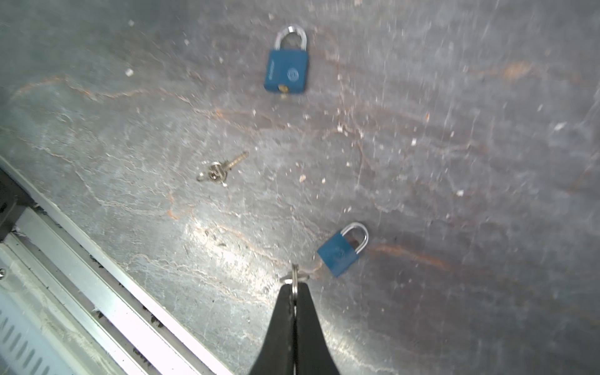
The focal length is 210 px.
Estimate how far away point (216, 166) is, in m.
0.202
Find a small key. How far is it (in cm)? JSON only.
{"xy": [217, 169], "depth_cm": 20.2}
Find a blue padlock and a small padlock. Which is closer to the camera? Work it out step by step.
Blue padlock: at (338, 254), depth ≈ 16.8 cm
Small padlock: at (288, 61), depth ≈ 19.5 cm
Compare the depths: 16.8 < 19.5
Answer: blue padlock
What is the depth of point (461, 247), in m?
0.167
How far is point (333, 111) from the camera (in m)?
0.197
